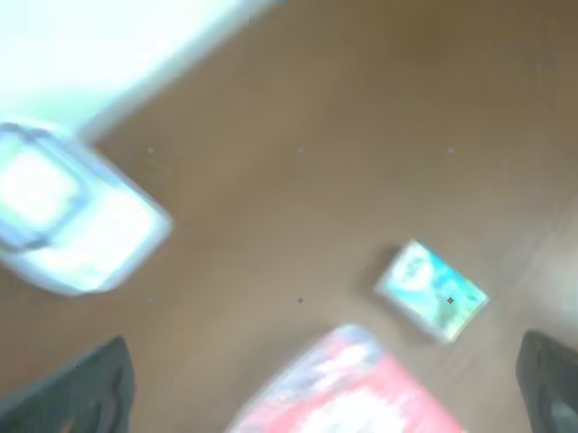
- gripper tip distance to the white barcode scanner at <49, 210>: 27.5 cm
